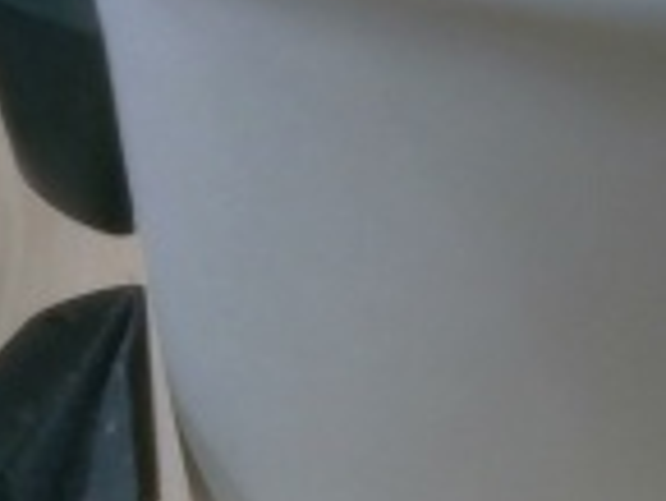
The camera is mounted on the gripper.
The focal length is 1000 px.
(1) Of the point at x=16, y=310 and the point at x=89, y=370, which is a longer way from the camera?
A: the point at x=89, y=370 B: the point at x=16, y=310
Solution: B
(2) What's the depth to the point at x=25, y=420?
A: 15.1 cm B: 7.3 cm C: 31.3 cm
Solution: B
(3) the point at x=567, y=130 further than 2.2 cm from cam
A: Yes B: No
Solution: A
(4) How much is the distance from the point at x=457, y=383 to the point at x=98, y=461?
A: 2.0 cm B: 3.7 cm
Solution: B
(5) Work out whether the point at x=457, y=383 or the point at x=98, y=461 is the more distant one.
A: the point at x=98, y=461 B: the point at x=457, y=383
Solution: A
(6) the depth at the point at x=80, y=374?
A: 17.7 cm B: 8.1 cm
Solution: B
